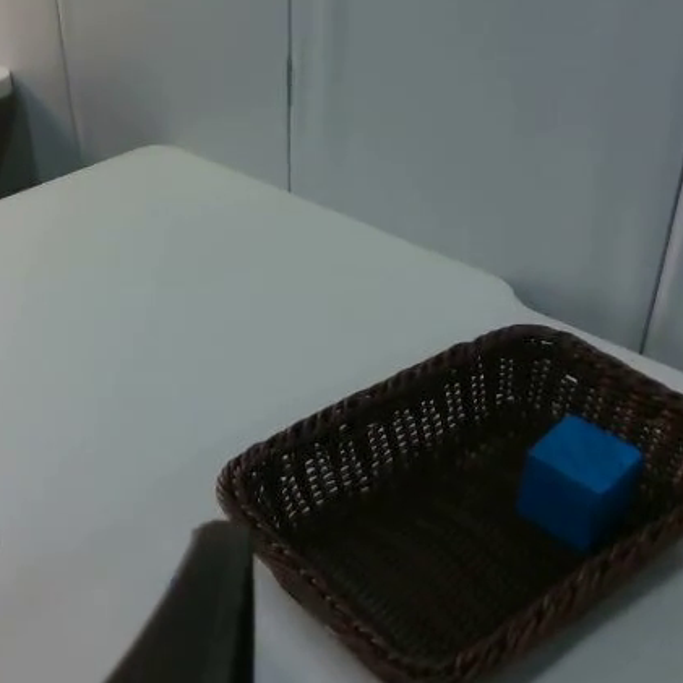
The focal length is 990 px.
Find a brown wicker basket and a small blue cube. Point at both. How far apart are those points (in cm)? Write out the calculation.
Brown wicker basket: at (385, 521), depth: about 62.5 cm
Small blue cube: at (579, 471), depth: about 58.2 cm
Gap in the image plane: about 11.4 cm
Depth gap = 62.5 - 58.2 = 4.3 cm
Distance = sqrt(gap in the image plane^2 + depth gap^2) = sqrt(11.4^2 + 4.3^2) = 12.2 cm
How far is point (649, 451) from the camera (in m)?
0.649
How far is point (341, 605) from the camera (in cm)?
50.7
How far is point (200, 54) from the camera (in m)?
1.058
